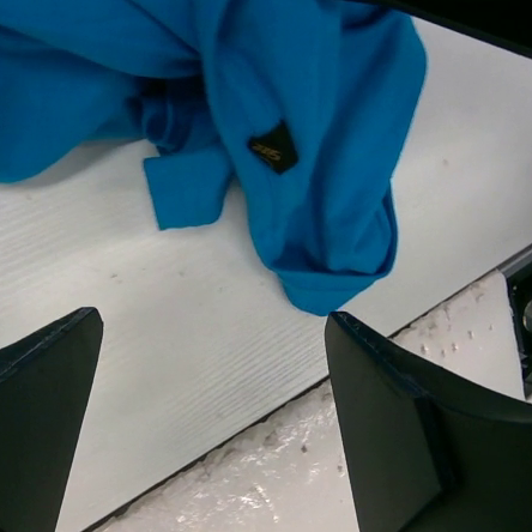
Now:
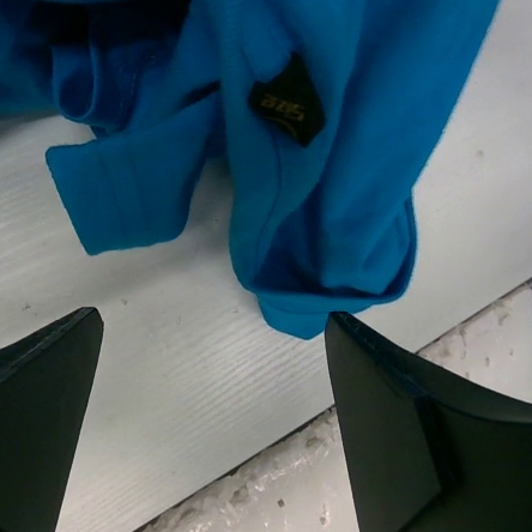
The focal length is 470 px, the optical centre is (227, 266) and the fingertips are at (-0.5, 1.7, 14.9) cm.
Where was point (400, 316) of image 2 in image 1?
[391, 292]
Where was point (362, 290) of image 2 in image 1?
[359, 271]
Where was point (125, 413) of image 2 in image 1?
[181, 363]
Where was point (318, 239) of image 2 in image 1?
[322, 231]
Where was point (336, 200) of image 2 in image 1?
[333, 203]
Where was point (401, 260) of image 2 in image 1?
[387, 246]
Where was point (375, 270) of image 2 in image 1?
[365, 252]
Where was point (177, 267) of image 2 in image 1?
[221, 247]
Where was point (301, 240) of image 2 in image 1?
[310, 233]
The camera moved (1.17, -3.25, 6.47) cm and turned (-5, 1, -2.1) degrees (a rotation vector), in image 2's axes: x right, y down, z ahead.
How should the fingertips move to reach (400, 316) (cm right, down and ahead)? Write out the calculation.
Match in image 1: (391, 292)
Lens distortion: small
With the camera's turn undone = (391, 292) rotated by (5, -1, 2.1) degrees = (381, 257)
Disparity in y = 257 − 316 = -59 px
Pixels from centre = 257 − 266 = -9 px
Depth = (focal length × move down − pixels from centre × move ahead) ÷ disparity = (470 × (-3.25) − (-9) × 6.47) ÷ (-59) = (-1527.5 − (-58.23)) ÷ (-59) = -1469.27 ÷ (-59) = 24.9 cm
Right of the camera = (x − centre x) × depth ÷ focal length = (400 − 227) × 24.9 ÷ 470 = 9.2 cm
Down from the camera = (y − centre y) × depth ÷ focal length = (316 − 266) × 24.9 ÷ 470 = 2.6 cm
Offset = (right, down, depth) − fingertips = (9.2, 2.6, 24.9) − (-0.5, 1.7, 14.9) = (9.7, 0.9, 10.0) cm
Between the fingers? no
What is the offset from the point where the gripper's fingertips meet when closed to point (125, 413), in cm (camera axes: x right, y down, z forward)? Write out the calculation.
Match in image 1: (181, 363)
Lens distortion: small
With the camera's turn undone = (181, 363) rotated by (5, -1, 2.1) degrees = (171, 319)
Disparity in y = 319 − 413 = -94 px
Pixels from centre = 319 − 266 = 53 px
Depth = (focal length × move down − pixels from centre × move ahead) ÷ disparity = (470 × (-3.25) − 53 × 6.47) ÷ (-94) = (-1527.5 − 342.91) ÷ (-94) = -1870.41 ÷ (-94) = 19.9 cm
Right of the camera = (x − centre x) × depth ÷ focal length = (125 − 227) × 19.9 ÷ 470 = -4.3 cm
Down from the camera = (y − centre y) × depth ÷ focal length = (413 − 266) × 19.9 ÷ 470 = 6.2 cm
Offset = (right, down, depth) − fingertips = (-4.3, 6.2, 19.9) − (-0.5, 1.7, 14.9) = (-3.8, 4.5, 5.0) cm
Between the fingers? no
